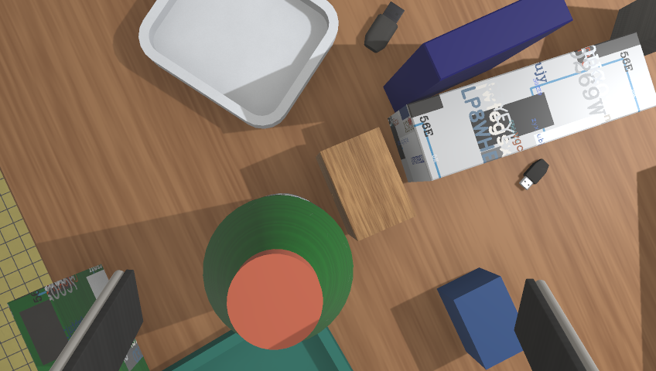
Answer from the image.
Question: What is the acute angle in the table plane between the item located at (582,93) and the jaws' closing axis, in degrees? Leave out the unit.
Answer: 19

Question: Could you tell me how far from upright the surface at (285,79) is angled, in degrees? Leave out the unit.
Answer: 90

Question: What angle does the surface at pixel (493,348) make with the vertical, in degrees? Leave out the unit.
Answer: 90

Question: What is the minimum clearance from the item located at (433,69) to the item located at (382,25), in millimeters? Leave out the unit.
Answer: 23

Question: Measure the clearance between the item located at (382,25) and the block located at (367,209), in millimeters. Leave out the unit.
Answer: 59

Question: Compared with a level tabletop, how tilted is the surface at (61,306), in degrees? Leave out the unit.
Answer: 90

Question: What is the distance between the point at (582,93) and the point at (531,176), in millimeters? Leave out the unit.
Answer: 76

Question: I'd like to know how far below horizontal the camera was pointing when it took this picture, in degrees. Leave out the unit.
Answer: 86

